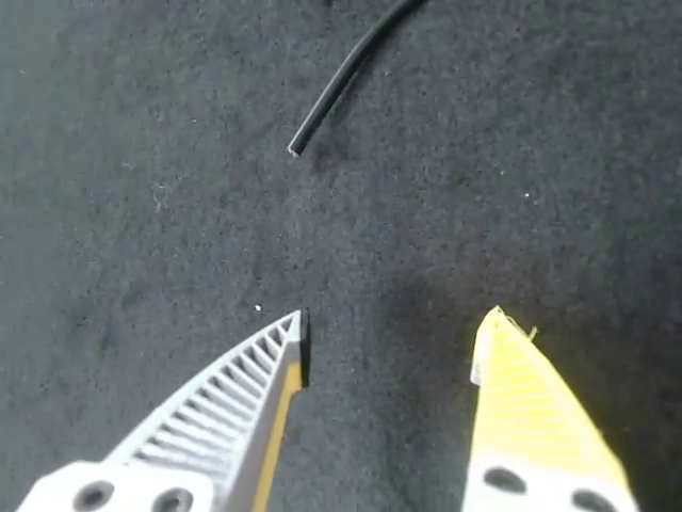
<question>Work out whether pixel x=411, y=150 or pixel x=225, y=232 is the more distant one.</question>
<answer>pixel x=225, y=232</answer>
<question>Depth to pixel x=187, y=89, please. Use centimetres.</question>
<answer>19.7 centimetres</answer>
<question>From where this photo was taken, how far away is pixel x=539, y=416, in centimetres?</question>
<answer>8.8 centimetres</answer>
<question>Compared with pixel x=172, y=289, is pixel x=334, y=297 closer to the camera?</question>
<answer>yes</answer>
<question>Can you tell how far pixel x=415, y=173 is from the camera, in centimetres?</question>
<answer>15.1 centimetres</answer>
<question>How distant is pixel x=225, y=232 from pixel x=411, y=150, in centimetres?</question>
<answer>7.4 centimetres</answer>
